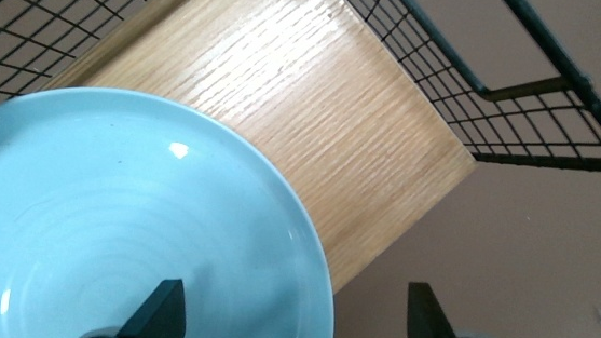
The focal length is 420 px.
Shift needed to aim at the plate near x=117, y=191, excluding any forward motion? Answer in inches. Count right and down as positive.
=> -3.0, -1.5
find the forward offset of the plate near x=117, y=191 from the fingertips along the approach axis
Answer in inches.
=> 0.6
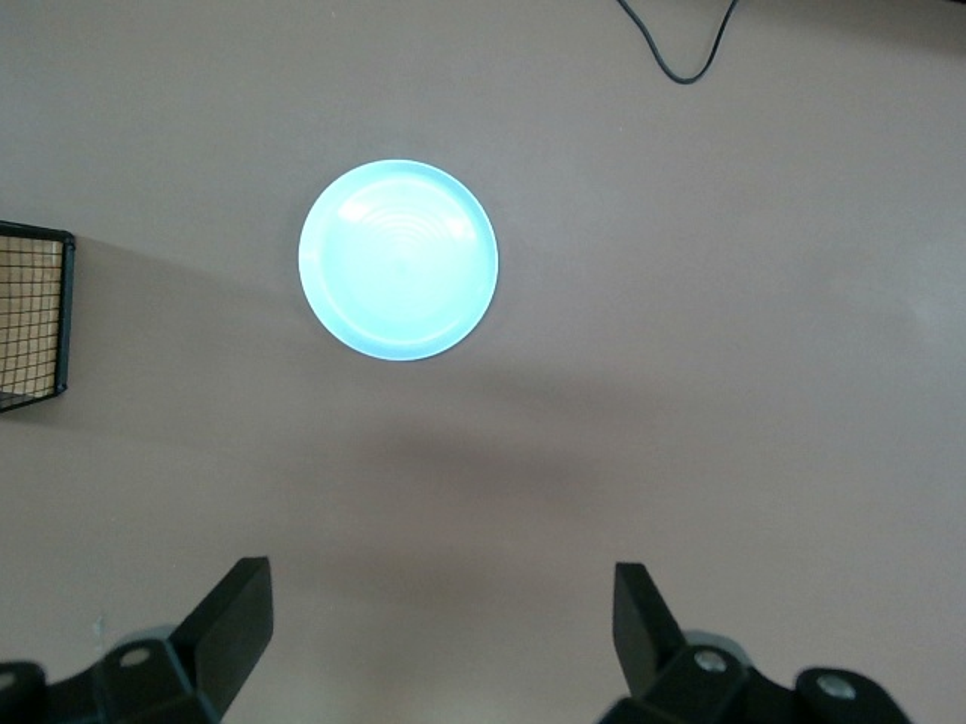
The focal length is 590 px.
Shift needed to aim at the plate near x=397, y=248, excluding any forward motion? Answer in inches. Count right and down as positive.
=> -2.8, -4.9
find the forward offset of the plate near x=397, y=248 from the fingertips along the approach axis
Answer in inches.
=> 16.1
